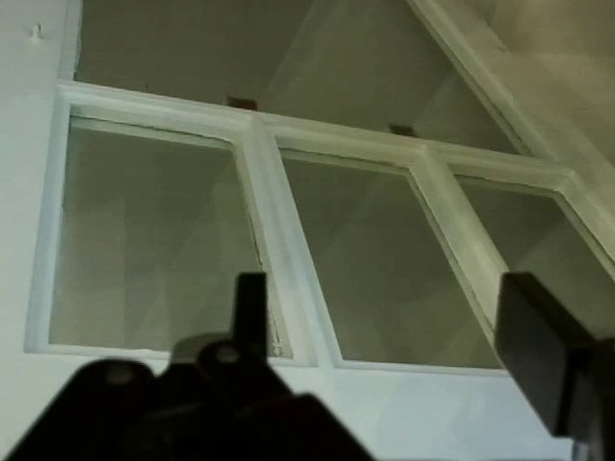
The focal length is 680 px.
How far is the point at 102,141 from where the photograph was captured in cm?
40.9

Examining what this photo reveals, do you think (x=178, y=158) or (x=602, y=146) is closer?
(x=178, y=158)

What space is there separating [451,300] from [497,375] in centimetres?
6.6

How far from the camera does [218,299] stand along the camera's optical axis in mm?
344

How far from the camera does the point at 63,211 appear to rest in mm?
347

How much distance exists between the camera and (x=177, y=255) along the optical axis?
36.1cm

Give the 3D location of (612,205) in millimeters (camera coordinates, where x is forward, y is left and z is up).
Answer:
(513, -221, 18)

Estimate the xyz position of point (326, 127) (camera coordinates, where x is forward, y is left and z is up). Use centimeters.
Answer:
(48.0, -1.2, 7.2)

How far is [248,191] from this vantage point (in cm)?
40.4

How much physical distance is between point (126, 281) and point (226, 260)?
56 millimetres

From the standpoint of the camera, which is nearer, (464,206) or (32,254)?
(32,254)

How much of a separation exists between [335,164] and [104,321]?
0.711 ft

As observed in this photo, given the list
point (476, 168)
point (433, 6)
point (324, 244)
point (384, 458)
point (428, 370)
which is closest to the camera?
point (384, 458)

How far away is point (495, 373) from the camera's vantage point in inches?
13.34

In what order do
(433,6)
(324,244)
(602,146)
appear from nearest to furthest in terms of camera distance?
(324,244)
(602,146)
(433,6)

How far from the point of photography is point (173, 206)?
0.386 meters

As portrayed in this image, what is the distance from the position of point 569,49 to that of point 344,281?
22.15 inches

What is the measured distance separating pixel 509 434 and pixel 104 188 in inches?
9.58

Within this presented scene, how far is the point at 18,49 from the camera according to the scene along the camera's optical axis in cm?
43.1

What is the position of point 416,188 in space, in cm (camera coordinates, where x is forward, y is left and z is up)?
(47.6, -7.4, 2.9)

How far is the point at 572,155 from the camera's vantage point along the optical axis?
1.836ft

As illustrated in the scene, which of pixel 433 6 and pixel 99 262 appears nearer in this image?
pixel 99 262

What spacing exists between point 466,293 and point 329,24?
0.505 m
